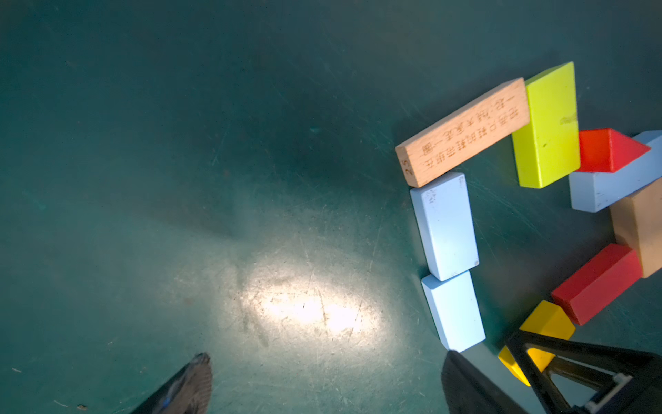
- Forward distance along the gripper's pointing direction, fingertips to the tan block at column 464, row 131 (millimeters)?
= 74
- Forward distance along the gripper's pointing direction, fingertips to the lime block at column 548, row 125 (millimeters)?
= 81
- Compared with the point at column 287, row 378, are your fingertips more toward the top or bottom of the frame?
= Top
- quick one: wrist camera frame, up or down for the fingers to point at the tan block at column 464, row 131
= up
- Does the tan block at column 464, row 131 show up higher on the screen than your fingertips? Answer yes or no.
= Yes
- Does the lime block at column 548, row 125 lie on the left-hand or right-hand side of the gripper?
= right
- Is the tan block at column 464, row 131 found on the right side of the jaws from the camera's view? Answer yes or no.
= Yes
